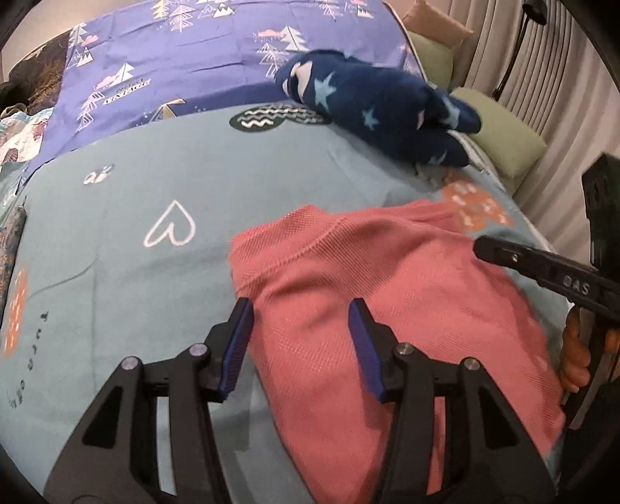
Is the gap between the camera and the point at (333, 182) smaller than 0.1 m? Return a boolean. false
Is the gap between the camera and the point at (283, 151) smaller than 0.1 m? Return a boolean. false
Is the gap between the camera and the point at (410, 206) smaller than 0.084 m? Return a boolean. false
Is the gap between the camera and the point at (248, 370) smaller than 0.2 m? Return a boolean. true
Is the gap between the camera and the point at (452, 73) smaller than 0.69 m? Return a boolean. false
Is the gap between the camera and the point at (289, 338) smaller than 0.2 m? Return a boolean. true
